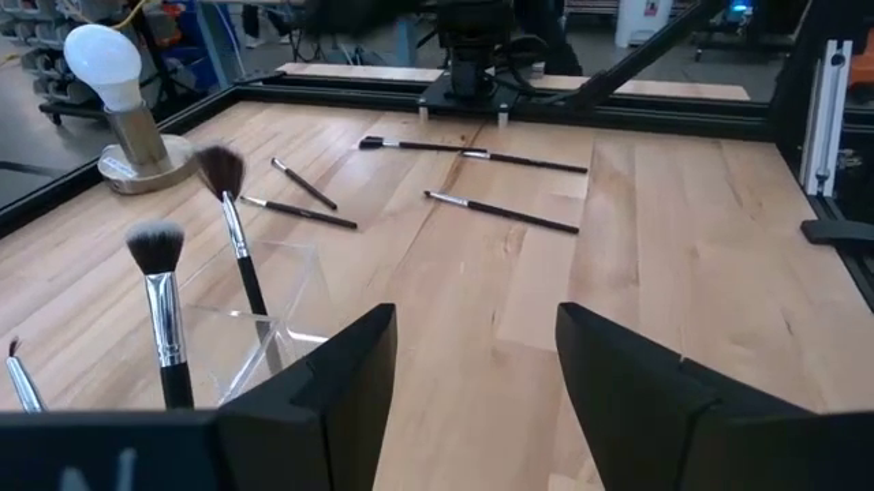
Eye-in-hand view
Q1. What left-right shift would put the TCP in line with the black brush handle at pixel <174, 374> (cm)?
A1. left by 14.1

Q2. What left-right shift would put the TCP in line with the silver ferrule at pixel <161, 291> (cm)?
A2. left by 14.7

Q3. How far should I advance the hand so its fingertips are level with the silver ferrule at pixel <161, 291> (cm)?
A3. 9.8

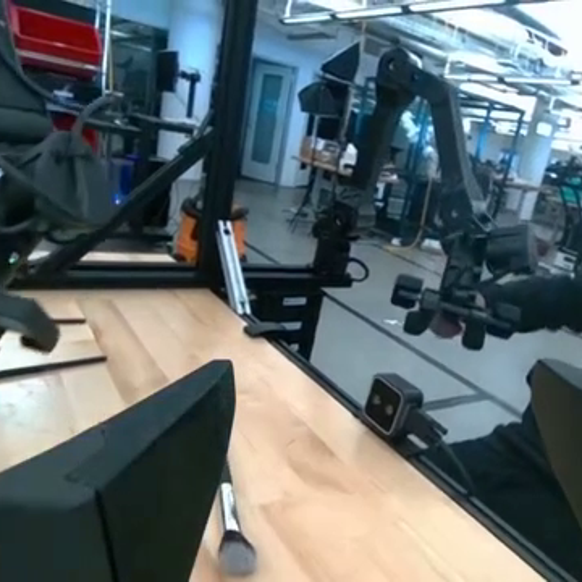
Q4. What left-right shift would put the TCP in line with the brush at pixel <235, 556> (cm)?
A4. left by 7.7

Q5. How far should I advance the hand so its fingertips are level with the brush at pixel <235, 556> (cm)?
A5. 15.1

